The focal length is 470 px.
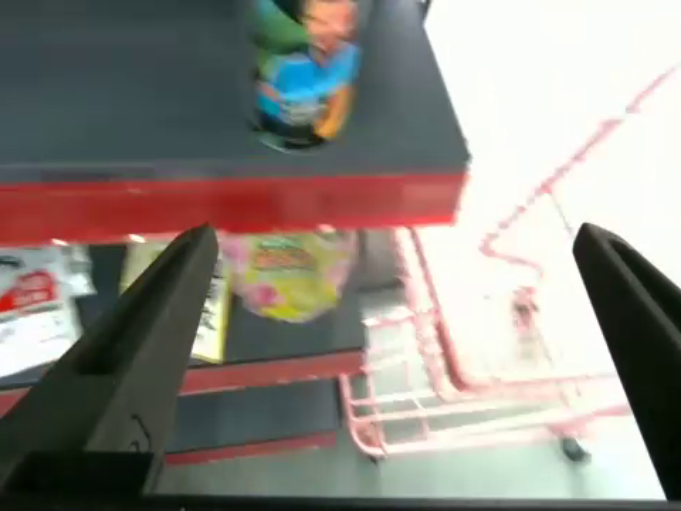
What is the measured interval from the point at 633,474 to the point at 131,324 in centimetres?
143.6

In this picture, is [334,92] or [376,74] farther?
[376,74]

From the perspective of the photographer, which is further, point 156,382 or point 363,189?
point 363,189

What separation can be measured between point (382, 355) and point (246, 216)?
0.93 meters

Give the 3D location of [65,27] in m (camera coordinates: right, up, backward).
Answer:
(-0.187, 0.155, -0.322)

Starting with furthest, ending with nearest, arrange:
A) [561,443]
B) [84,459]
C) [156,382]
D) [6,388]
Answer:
[561,443], [6,388], [156,382], [84,459]

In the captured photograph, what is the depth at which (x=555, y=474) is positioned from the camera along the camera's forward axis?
1132mm

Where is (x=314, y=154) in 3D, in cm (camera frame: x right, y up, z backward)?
(-1.6, 6.2, -28.5)

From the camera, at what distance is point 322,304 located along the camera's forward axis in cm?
66.0

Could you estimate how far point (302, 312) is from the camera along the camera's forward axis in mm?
658

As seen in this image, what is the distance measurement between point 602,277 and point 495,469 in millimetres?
1183

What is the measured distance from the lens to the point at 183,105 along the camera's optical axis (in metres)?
0.30

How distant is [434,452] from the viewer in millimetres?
1121

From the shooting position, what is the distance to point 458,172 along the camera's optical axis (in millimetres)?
302

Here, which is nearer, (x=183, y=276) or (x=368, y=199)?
(x=183, y=276)

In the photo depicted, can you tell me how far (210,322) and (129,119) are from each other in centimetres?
40.0

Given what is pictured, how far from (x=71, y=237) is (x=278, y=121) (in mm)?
141

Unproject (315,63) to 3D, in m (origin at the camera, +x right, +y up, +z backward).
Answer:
(-0.012, 0.093, -0.227)

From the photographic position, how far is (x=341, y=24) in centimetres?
21.1

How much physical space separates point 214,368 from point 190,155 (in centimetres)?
42.9

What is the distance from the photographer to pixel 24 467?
6.3 cm

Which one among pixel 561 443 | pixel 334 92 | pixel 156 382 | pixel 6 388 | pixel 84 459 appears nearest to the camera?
pixel 84 459

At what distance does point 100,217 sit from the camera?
0.27 m
